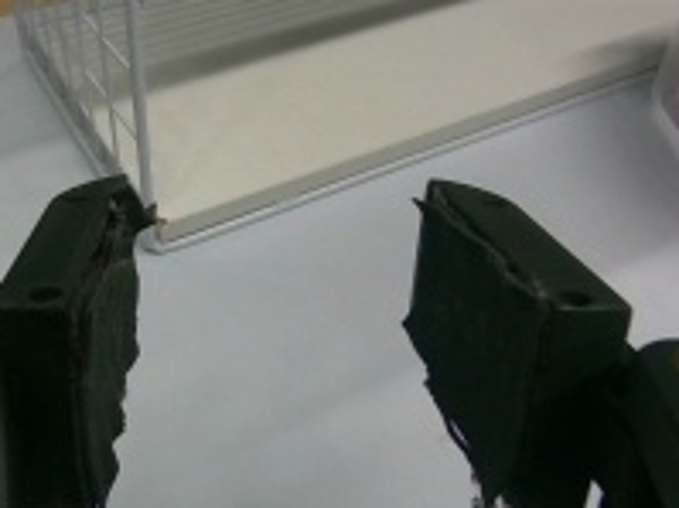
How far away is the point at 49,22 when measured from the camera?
1.108 feet

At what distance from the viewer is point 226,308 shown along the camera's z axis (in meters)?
0.251

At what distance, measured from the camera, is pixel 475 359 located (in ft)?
0.304

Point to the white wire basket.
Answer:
[134, 11]

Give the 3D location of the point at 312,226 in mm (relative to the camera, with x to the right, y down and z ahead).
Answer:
(-11, -11, 283)

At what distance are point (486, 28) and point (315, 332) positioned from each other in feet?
0.656

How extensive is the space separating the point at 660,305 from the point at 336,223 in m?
0.113

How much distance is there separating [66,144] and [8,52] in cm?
8.8

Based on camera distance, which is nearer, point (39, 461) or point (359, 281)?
point (39, 461)

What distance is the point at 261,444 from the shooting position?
0.218 m

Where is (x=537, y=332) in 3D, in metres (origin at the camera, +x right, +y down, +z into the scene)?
(0.019, 0.008, 0.080)

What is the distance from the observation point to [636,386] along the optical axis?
0.076 m

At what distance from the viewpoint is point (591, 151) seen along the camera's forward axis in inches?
13.13

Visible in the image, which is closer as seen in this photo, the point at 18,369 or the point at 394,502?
the point at 18,369

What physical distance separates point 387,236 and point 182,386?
99 mm

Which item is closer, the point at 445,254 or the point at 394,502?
the point at 445,254

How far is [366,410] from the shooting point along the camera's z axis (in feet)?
0.755

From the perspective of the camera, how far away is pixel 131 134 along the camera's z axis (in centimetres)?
26.4
